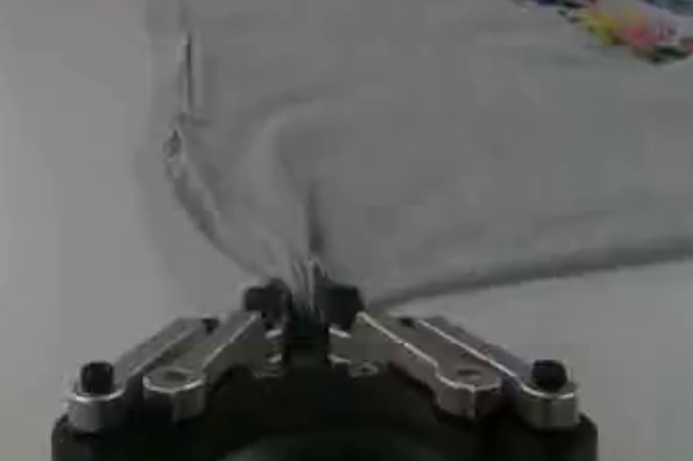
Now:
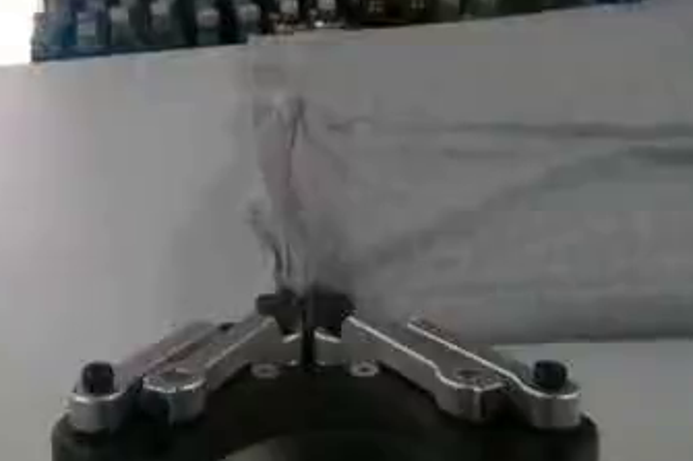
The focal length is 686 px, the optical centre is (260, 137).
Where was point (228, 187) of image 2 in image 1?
[149, 54]
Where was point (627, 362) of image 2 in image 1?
[396, 128]
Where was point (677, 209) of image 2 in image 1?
[447, 62]
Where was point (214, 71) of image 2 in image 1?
out of view
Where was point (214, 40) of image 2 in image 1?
out of view
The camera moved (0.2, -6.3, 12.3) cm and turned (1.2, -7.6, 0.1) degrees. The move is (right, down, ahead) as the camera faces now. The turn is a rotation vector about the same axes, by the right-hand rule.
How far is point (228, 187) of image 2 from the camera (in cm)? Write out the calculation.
Same point in image 1: (149, 54)
Lens distortion: small
Corrected for the turn = (149, 54) rotated by (-1.2, 7.6, -0.1) degrees = (241, 70)
Shift in y = 70 - 187 = -117 px
Pixels from centre = 70 - 137 = -67 px
Depth = (focal length × move down - pixels from centre × move ahead) / shift = (686 × (-6.3) - (-67) × 12.3) / (-117) = (-4321.8 - (-824.1)) / (-117) = -3497.7 / (-117) = 29.9 cm
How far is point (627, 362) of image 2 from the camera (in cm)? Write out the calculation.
Same point in image 1: (396, 128)
Lens distortion: small
Corrected for the turn = (396, 128) rotated by (-1.2, 7.6, -0.1) degrees = (494, 142)
Shift in y = 142 - 362 = -220 px
Pixels from centre = 142 - 137 = 5 px
Depth = (focal length × move down - pixels from centre × move ahead) / shift = (686 × (-6.3) - 5 × 12.3) / (-220) = (-4321.8 - 61.5) / (-220) = -4383.3 / (-220) = 19.9 cm
